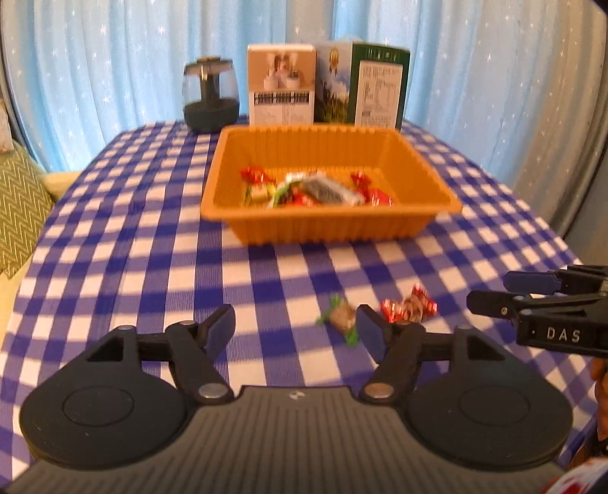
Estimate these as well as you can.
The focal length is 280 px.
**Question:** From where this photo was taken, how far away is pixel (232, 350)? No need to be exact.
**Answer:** 21cm.

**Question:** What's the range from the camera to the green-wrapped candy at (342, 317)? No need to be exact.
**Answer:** 22cm.

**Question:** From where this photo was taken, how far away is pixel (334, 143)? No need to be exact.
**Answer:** 41cm.

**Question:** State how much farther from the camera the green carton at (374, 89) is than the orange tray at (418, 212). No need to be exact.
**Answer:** 19cm.

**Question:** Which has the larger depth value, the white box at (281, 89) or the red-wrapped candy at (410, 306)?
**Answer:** The white box.

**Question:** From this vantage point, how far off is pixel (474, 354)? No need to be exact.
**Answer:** 8cm.

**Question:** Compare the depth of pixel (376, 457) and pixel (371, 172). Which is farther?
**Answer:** Pixel (371, 172).

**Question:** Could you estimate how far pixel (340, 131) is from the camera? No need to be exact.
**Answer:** 40cm.

